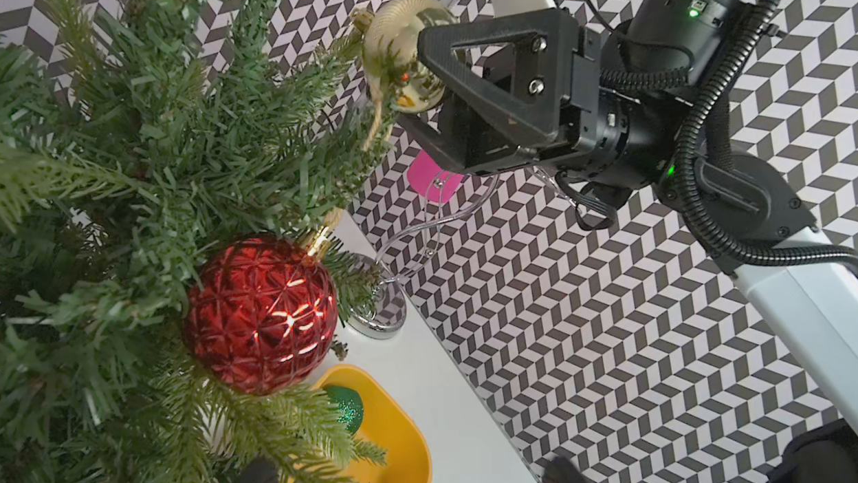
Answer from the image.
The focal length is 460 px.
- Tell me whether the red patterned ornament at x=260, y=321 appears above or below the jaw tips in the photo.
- The red patterned ornament at x=260, y=321 appears above the jaw tips in the photo.
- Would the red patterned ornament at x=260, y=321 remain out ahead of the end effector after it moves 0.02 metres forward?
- yes
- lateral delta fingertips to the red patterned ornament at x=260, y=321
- About 0.040 metres left.
